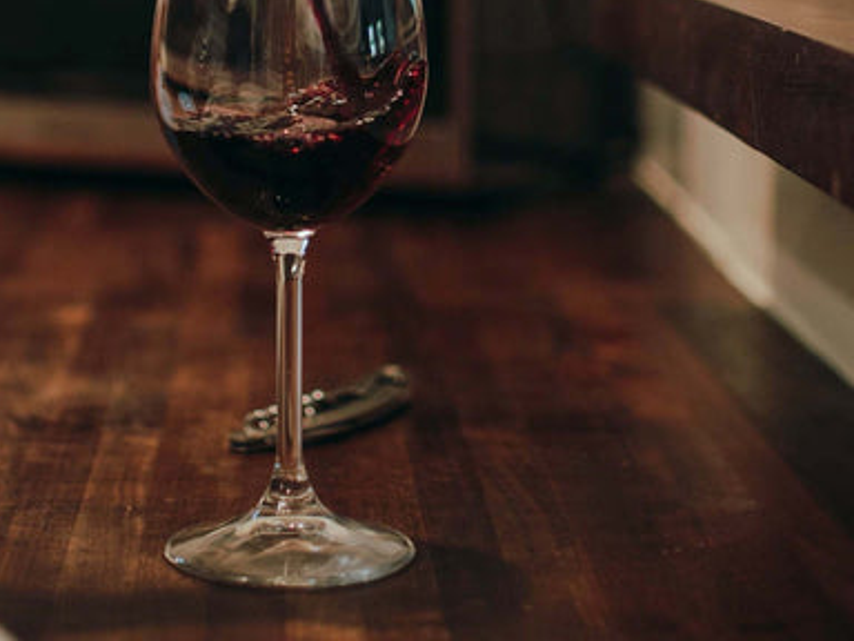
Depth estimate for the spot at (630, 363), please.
112.8 centimetres.
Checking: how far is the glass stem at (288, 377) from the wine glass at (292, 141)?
8.0 centimetres.
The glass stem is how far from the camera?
87.6 centimetres.
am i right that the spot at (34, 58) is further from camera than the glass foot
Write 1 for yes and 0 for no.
1
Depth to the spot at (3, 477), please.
94.9 centimetres.
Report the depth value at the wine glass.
84.6 centimetres.
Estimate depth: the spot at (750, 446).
99.5 centimetres.
